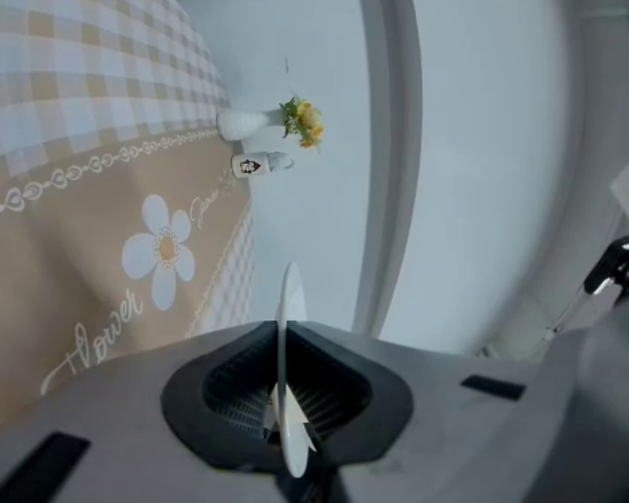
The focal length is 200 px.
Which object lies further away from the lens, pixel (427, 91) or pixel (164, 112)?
Pixel (427, 91).
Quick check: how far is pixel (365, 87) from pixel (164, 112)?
That's roughly 713 mm.
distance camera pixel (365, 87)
About 616 mm.
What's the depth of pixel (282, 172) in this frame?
761 mm from the camera.
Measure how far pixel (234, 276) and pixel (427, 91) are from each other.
My estimate is 879 mm.
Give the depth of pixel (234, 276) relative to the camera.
That's 551 mm.
